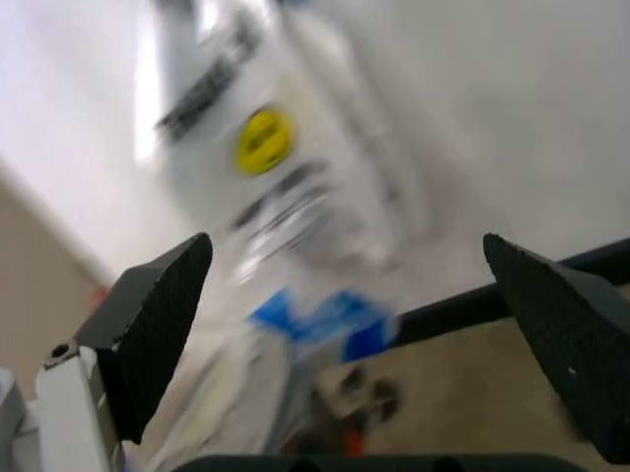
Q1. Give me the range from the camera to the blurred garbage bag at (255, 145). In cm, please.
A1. 45.0 centimetres

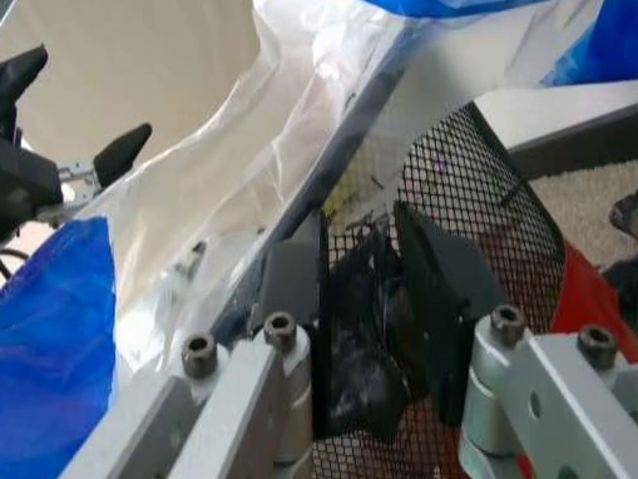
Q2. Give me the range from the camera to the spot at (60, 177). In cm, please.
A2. 34.8 centimetres

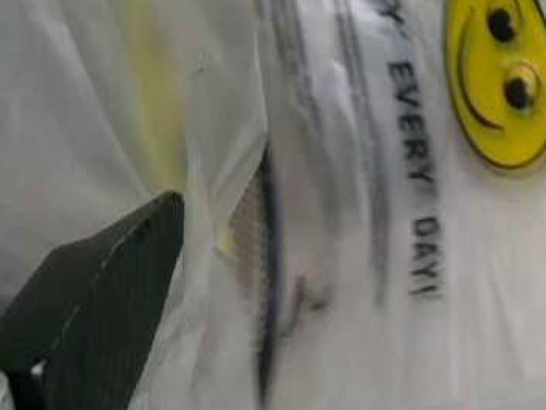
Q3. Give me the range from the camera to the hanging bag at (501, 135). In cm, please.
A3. 25.7 centimetres

